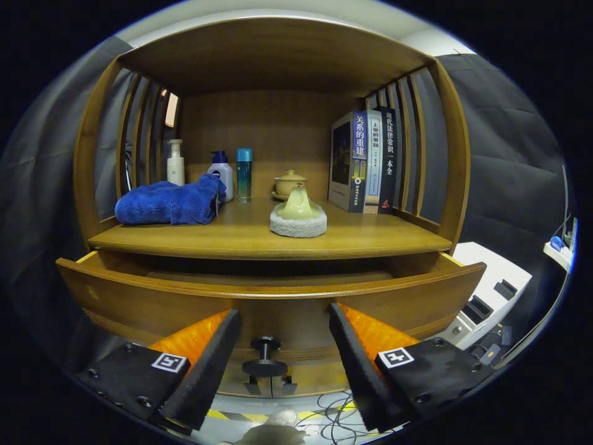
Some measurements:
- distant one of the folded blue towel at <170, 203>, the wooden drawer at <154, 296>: The folded blue towel
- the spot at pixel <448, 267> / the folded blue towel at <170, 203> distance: 41 centimeters
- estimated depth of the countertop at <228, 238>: 23 centimeters
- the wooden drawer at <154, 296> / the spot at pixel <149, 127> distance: 41 centimeters
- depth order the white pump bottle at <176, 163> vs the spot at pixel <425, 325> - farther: The white pump bottle at <176, 163>
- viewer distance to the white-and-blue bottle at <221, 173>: 43 centimeters
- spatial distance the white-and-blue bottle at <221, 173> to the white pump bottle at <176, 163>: 12 centimeters
